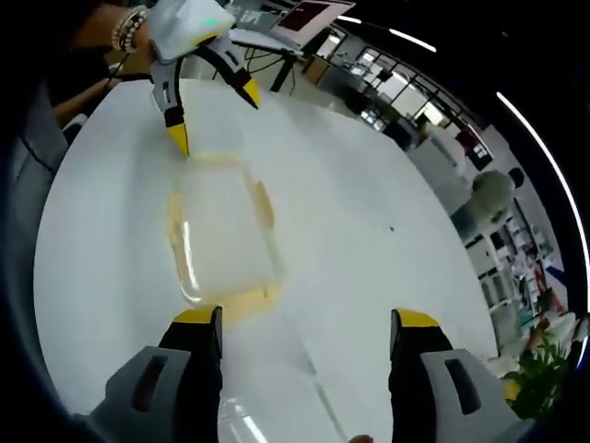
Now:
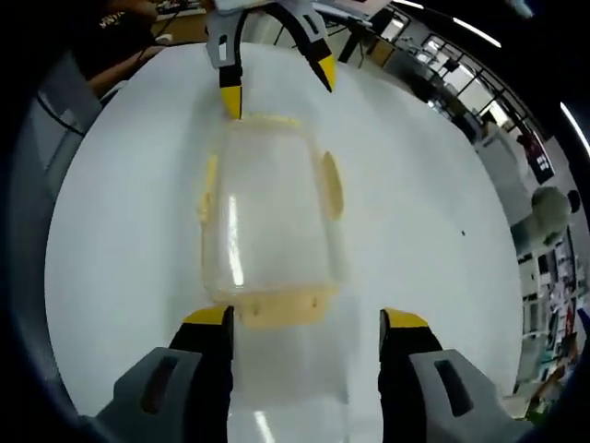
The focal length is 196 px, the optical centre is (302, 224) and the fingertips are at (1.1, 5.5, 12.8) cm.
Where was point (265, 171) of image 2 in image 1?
[212, 199]
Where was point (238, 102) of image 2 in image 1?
[184, 139]
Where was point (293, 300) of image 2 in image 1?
[248, 294]
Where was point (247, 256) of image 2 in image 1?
[202, 266]
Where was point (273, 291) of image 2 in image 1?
[228, 290]
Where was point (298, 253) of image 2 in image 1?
[243, 259]
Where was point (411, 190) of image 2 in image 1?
[336, 200]
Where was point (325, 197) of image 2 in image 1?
[261, 214]
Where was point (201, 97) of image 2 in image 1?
[152, 133]
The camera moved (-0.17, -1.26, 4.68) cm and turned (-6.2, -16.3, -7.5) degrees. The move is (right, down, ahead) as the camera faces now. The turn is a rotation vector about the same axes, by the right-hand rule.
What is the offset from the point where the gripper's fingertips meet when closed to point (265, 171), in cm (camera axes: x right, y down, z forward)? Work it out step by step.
Same point in image 1: (212, 199)
Lens distortion: too large to triangulate
Depth by eye ≈ 17.1 cm
Right of the camera ≈ -3.3 cm
Down from the camera ≈ -4.8 cm
Offset = (right, down, depth) − fingertips = (-3.3, -4.8, 17.1) − (1.1, 5.5, 12.8) = (-4.4, -10.3, 4.3) cm
Is that point where the fingertips would close? no
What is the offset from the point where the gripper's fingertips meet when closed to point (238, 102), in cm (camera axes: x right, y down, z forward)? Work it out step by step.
Same point in image 1: (184, 139)
Lens distortion: too large to triangulate
Depth by eye ≈ 15.9 cm
Right of the camera ≈ -6.4 cm
Down from the camera ≈ -12.0 cm
Offset = (right, down, depth) − fingertips = (-6.4, -12.0, 15.9) − (1.1, 5.5, 12.8) = (-7.5, -17.5, 3.1) cm
Is that point where the fingertips would close? no
